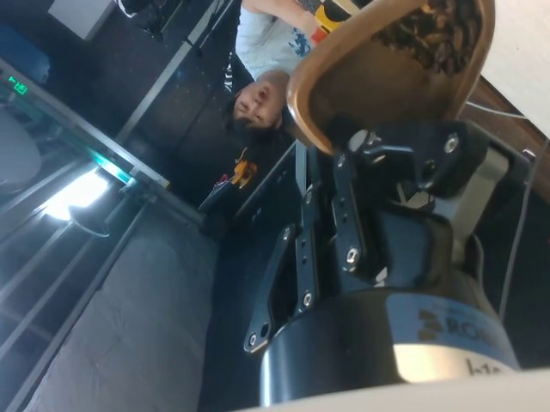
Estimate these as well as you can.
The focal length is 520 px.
the spot at 156,196 range from camera:
15.5 ft
estimated depth of the spot at 155,140:
15.8 ft
depth of the person at 263,52:
6.3 ft
estimated 3D distance, the spot at 155,140 to the person at 263,52:
10.1 ft
camera-nearest of the spot at 199,134 and the spot at 53,303:
the spot at 53,303
closer to camera (the spot at 70,223 vs the spot at 108,202):
the spot at 70,223
the spot at 125,370 → the spot at 108,202 length:
6.1 ft
measured depth of the spot at 125,370:
8.7 ft
